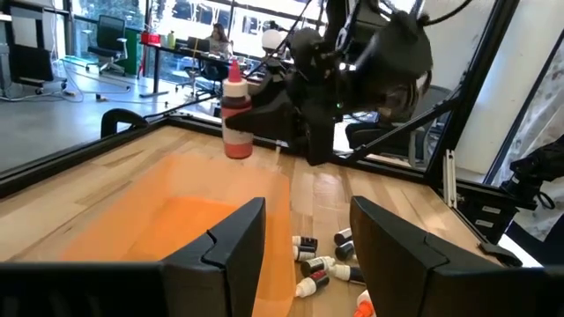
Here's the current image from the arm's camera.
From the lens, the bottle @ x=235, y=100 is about thirty-two centimetres away.
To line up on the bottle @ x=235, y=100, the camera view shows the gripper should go up.
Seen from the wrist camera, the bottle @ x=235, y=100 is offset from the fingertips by six centimetres to the left.
